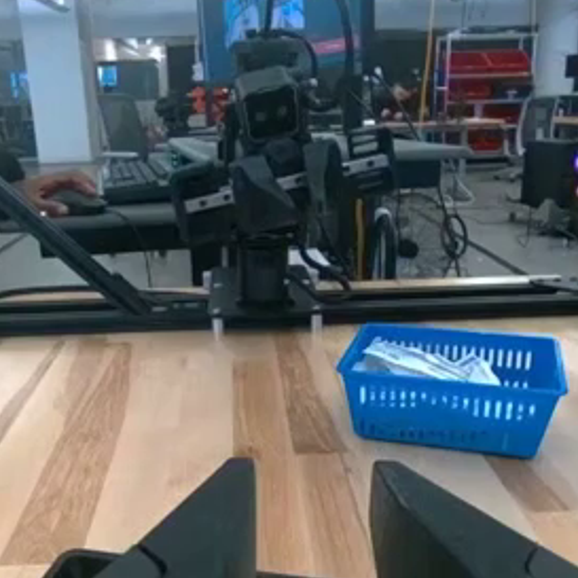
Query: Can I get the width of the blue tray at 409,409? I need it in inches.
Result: 5.4 inches
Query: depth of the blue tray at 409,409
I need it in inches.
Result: 18.7 inches
